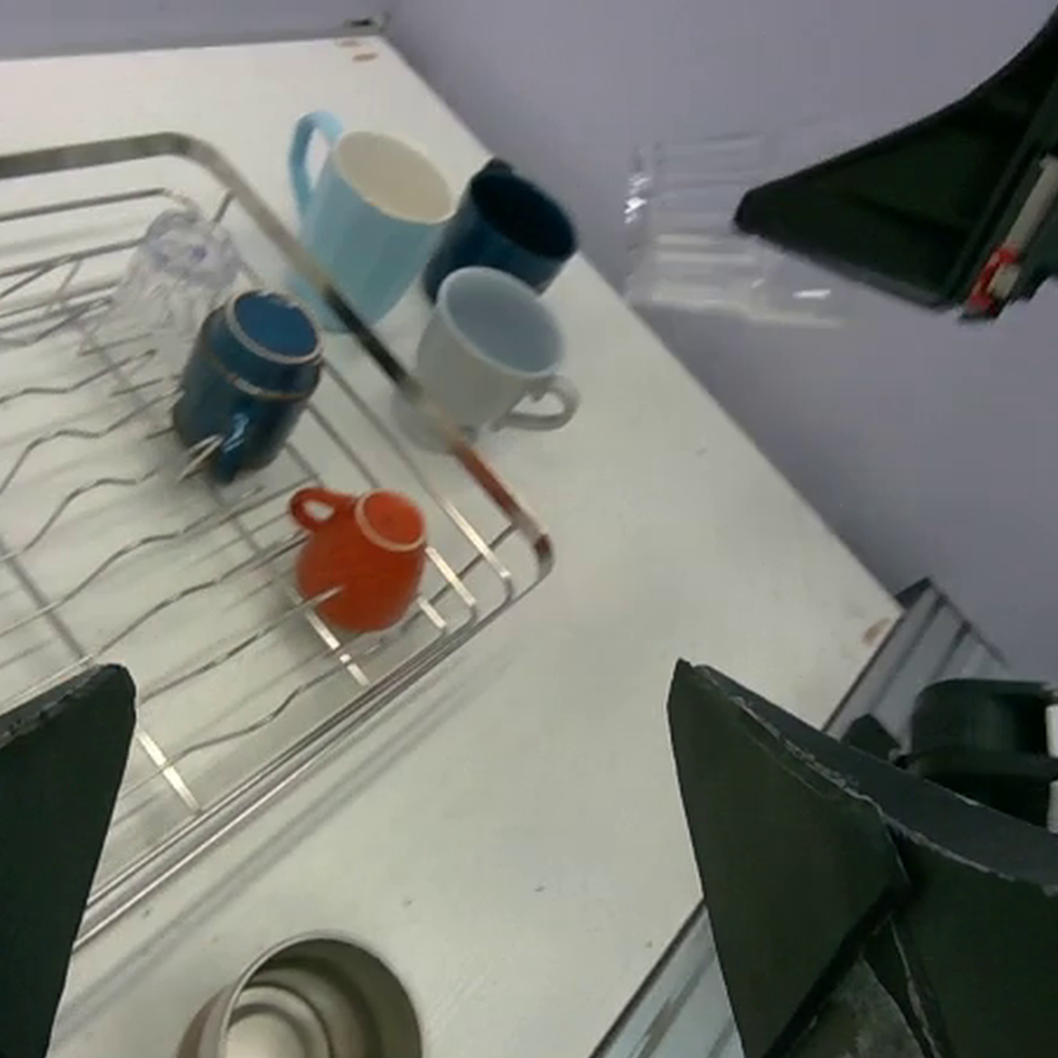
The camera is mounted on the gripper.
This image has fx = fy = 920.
Q: For someone behind the camera facing the same way, is the orange mug @ column 367, row 545 on their right-hand side?
A: no
Q: Scanning the photo from its right edge to its left, does the centre come before or after the navy mug @ column 252, row 374?
A: before
Q: Scanning the photo from its left edge to its right, does the centre come before or after the navy mug @ column 252, row 374?
A: after
